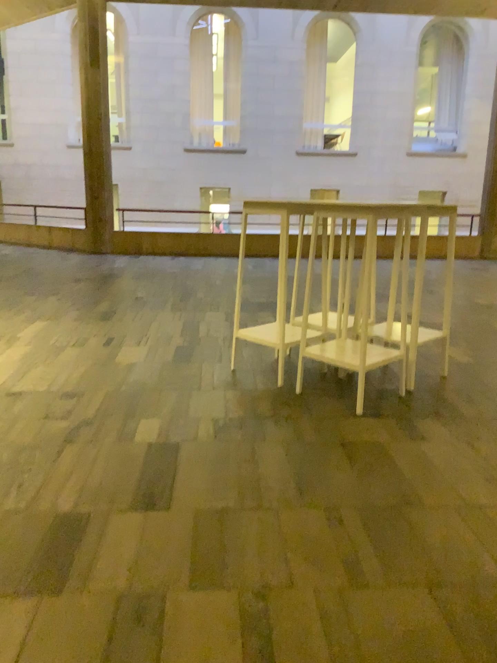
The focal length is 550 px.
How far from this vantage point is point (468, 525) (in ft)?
6.63

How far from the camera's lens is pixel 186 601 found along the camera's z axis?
163cm

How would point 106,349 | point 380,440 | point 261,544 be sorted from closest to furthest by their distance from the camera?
point 261,544 < point 380,440 < point 106,349

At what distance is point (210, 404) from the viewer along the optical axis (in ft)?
10.3

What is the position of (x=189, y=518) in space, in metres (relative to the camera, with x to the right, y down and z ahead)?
(-0.22, 0.72, 2.05)

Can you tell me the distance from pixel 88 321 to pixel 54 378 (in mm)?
1486

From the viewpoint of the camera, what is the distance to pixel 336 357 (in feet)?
11.5

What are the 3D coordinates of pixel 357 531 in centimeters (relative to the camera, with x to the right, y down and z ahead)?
(40, 75, 198)

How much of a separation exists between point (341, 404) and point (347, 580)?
1.55 meters

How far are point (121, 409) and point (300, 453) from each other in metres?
1.06

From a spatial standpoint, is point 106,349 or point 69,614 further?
point 106,349

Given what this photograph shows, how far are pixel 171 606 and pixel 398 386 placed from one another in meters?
2.24

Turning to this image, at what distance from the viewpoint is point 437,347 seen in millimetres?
4301

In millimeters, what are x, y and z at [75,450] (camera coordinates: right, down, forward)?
(-804, 590, 2559)

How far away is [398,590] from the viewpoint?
170 cm

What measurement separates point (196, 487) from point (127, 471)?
1.10 feet

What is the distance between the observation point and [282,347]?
3.73 m

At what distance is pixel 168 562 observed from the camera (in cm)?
180

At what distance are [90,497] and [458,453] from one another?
1.66 m

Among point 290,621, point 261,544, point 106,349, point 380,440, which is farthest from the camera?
point 106,349

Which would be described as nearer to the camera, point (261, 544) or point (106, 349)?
point (261, 544)

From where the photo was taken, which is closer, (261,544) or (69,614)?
(69,614)

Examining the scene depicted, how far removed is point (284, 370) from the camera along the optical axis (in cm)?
379
